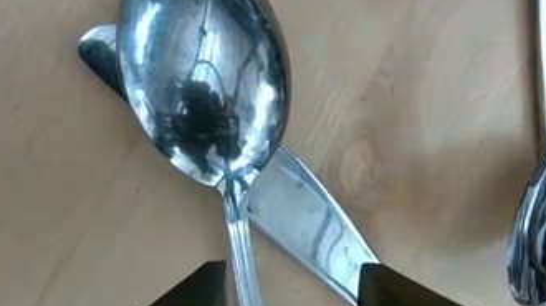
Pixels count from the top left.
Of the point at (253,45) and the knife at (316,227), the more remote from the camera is the knife at (316,227).
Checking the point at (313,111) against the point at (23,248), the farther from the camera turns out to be the point at (313,111).
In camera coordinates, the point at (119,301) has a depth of 13.0 cm.
